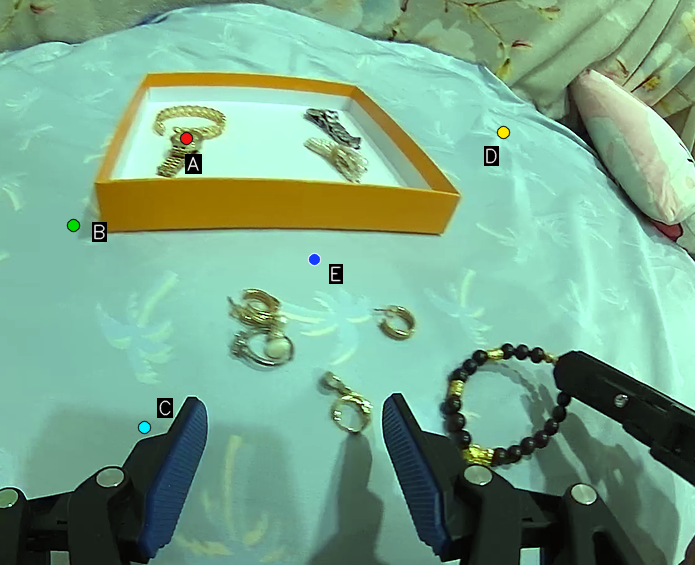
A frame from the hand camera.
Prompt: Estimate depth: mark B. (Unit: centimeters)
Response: 17 cm.

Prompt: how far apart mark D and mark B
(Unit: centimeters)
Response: 53 cm.

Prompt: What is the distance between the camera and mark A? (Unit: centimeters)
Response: 23 cm.

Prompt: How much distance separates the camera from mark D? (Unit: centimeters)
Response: 49 cm.

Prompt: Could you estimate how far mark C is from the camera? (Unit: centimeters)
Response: 11 cm.

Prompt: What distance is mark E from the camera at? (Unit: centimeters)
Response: 20 cm.

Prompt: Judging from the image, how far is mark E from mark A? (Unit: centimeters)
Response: 13 cm.

